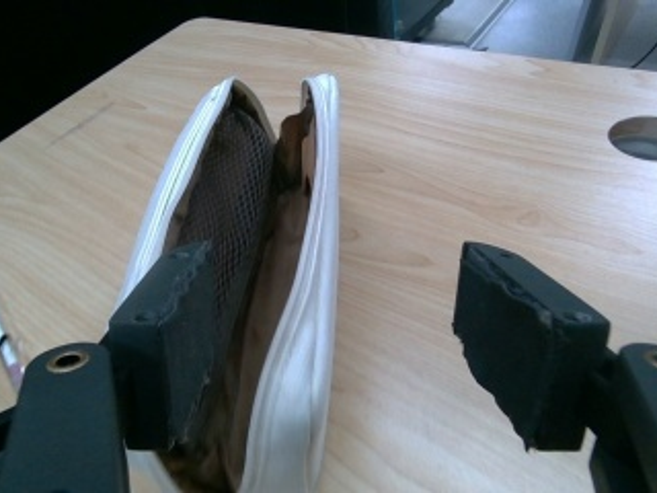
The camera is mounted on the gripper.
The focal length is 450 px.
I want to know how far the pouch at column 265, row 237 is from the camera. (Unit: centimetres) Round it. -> roughly 29 centimetres
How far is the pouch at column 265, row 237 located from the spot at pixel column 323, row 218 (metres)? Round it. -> roughly 0.14 metres
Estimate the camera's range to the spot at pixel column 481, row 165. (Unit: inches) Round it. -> roughly 13 inches
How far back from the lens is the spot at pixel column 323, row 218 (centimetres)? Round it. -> roughly 16 centimetres
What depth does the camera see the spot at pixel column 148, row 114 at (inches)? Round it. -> roughly 17 inches
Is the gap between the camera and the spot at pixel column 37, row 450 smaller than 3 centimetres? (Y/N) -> N
